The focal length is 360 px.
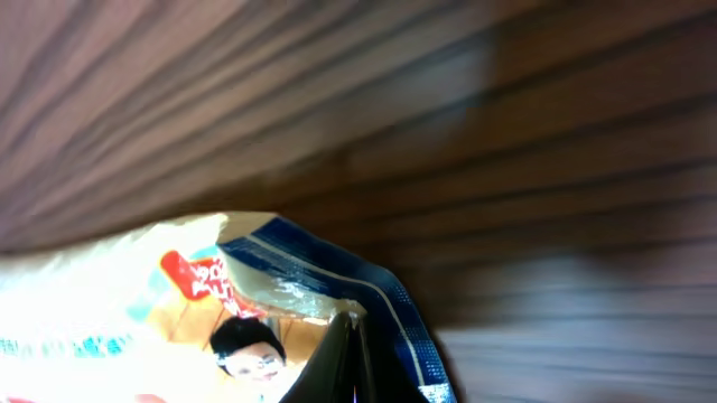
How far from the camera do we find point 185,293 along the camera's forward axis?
0.345 ft

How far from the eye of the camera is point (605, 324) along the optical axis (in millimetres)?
69

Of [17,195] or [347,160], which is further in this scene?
[17,195]

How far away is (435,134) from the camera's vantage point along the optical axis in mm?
65

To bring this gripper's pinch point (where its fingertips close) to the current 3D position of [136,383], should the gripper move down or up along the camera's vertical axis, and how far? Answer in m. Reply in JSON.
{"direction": "down", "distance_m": 0.031}

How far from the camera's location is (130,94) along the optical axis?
3.50 inches

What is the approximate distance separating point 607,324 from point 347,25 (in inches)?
2.91

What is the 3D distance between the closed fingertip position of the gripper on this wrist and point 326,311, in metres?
0.013

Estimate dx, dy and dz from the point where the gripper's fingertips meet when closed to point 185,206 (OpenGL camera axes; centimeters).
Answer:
(-4.7, 3.3, -0.6)

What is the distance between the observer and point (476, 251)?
7.3cm

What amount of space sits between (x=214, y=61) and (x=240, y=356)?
0.080m

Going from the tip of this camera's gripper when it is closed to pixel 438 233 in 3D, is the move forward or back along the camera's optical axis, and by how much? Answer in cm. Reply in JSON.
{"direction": "back", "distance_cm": 2.1}

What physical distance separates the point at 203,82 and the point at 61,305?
0.113 m

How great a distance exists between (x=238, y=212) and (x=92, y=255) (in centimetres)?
7.0

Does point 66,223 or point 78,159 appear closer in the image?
point 78,159

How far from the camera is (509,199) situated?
0.215ft

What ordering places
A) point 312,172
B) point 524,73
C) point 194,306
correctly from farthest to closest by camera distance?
point 194,306, point 312,172, point 524,73

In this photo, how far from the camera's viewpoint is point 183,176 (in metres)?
0.095

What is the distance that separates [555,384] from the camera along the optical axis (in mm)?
81

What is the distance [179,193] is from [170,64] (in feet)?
0.113

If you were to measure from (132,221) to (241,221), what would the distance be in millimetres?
47

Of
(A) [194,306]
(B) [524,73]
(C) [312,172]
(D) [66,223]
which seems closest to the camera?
(B) [524,73]

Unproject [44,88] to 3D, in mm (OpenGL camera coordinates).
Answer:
(-86, 31, -100)

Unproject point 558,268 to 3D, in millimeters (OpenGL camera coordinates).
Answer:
(38, -13, -68)

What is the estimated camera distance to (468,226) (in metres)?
0.071

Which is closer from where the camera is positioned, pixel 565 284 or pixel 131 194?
pixel 565 284

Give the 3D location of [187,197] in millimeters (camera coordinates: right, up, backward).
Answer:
(-45, 1, -98)
